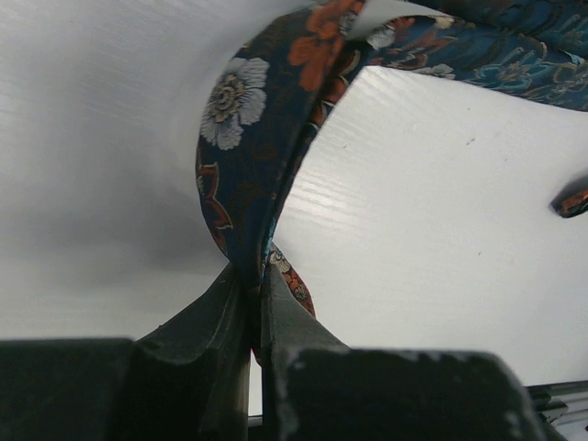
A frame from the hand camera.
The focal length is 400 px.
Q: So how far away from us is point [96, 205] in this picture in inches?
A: 5.3
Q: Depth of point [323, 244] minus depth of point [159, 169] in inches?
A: 2.2
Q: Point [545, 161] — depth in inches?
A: 9.8
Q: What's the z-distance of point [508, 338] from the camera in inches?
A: 14.2
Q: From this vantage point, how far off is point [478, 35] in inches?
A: 6.5
